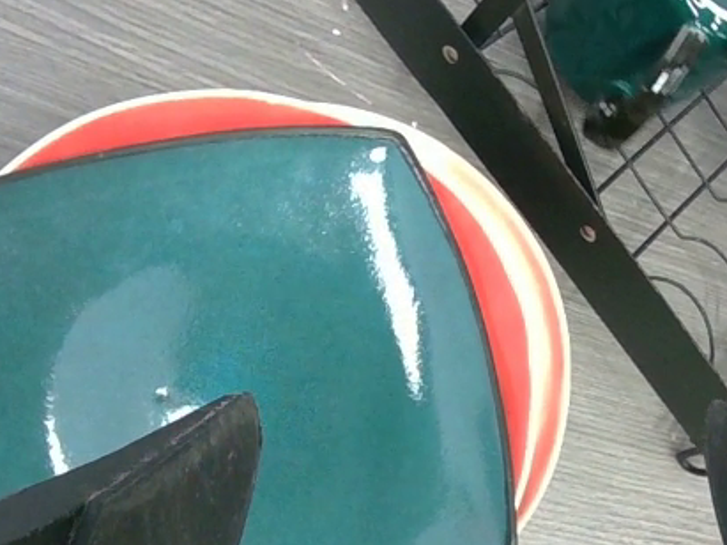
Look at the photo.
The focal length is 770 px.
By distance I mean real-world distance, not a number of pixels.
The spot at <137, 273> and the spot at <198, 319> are 25 millimeters apart.
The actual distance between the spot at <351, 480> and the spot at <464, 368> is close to 57 millimeters.
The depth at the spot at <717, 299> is 405 millimeters.
